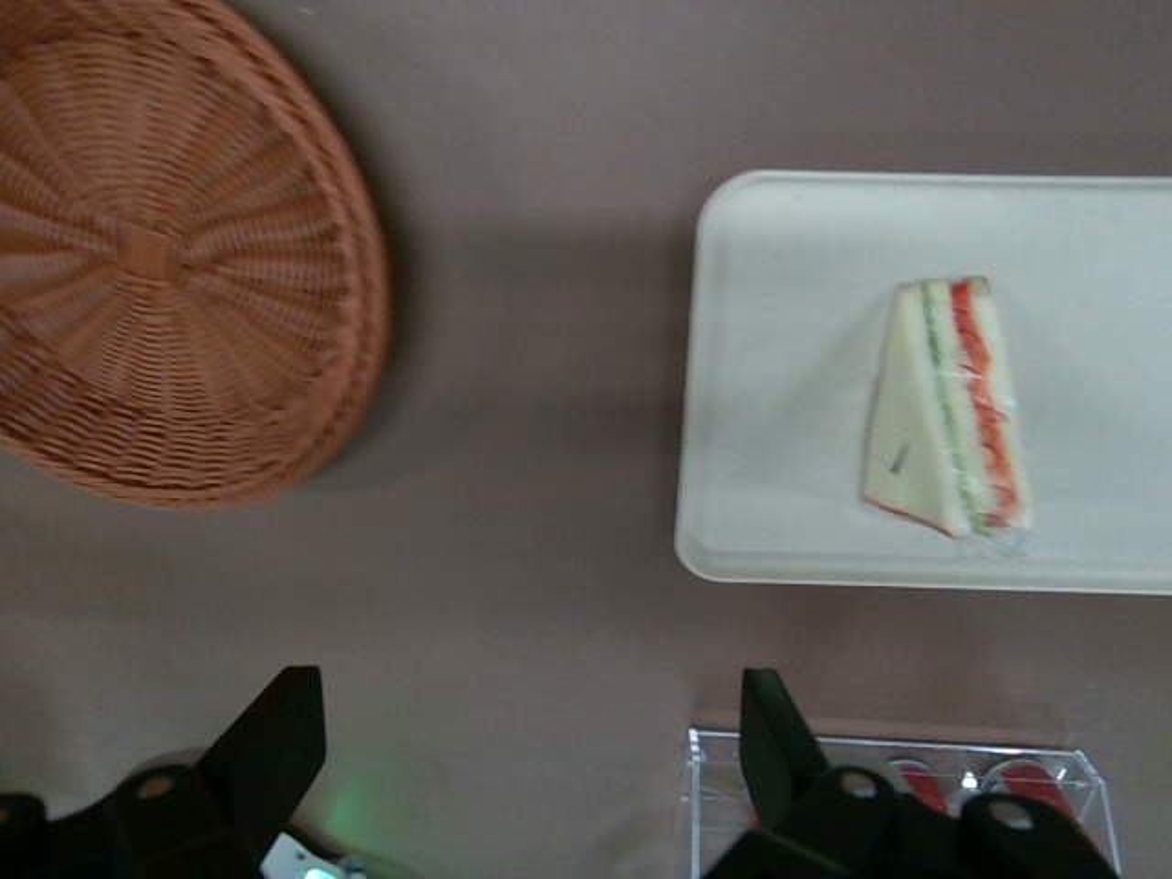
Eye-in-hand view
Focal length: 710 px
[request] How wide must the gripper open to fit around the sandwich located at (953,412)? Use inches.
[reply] about 3.2 inches
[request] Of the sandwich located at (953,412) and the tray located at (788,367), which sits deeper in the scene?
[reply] the tray
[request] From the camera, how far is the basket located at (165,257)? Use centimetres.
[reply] about 40.5 centimetres
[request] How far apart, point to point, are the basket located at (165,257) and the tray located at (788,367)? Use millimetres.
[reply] about 369 millimetres
